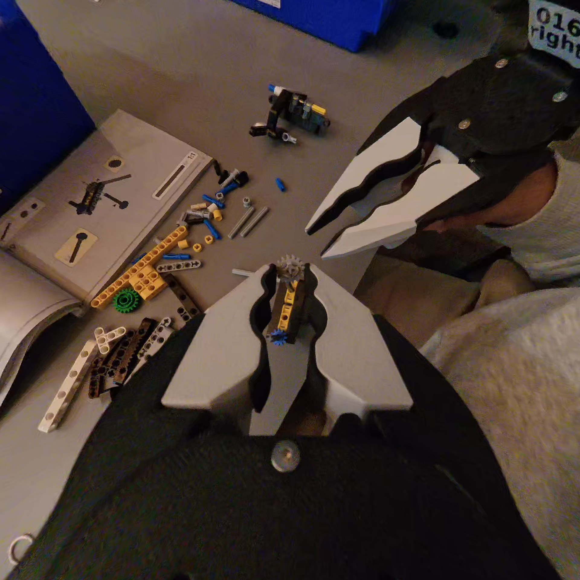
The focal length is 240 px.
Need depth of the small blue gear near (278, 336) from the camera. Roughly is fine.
About 19 cm.

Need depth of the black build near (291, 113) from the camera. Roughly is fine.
About 26 cm.

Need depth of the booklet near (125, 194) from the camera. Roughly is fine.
About 24 cm.

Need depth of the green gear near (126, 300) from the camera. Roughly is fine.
About 21 cm.

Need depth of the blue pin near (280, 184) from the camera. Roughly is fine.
About 25 cm.

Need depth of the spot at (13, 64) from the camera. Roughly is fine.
About 19 cm.

